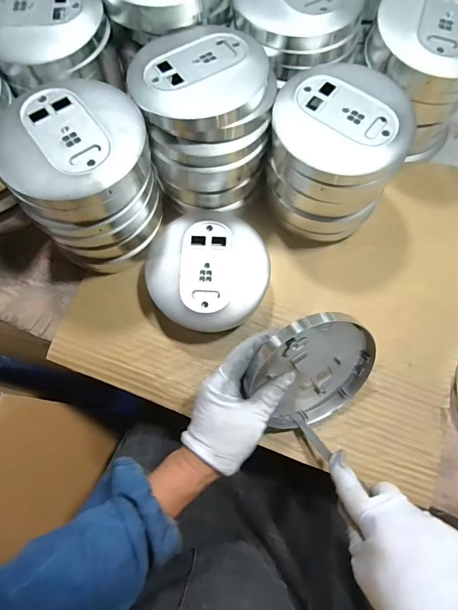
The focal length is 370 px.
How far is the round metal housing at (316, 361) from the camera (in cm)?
37.7
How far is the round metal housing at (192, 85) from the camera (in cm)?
37.6
